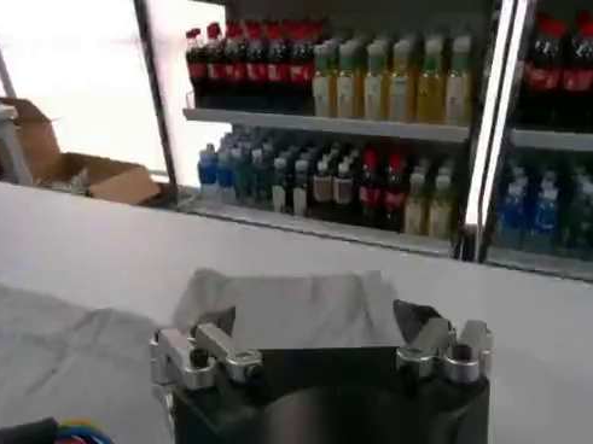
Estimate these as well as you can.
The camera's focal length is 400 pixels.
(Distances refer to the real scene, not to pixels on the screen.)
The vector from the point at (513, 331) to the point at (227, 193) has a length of 119.9cm.
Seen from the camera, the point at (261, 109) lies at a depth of 122.5cm.
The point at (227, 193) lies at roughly 140.7cm from the camera.
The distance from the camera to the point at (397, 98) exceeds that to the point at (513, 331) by 75.9cm.
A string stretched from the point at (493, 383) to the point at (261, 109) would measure 109.4cm.
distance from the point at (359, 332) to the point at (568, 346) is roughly 14.9cm
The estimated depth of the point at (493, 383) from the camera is 25.4cm.
